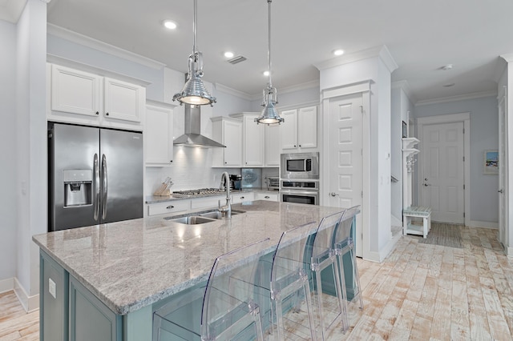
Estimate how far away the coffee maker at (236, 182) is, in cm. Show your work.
Endpoints: (235, 174), (235, 190)
Real span ≈ 30.3 cm
Span in the image = 190 − 174 = 16 px
Focal length ≈ 280 px
Distance = focal length × real span ÷ span in the image = 280 × 30.3 ÷ 16 = 530.2 cm
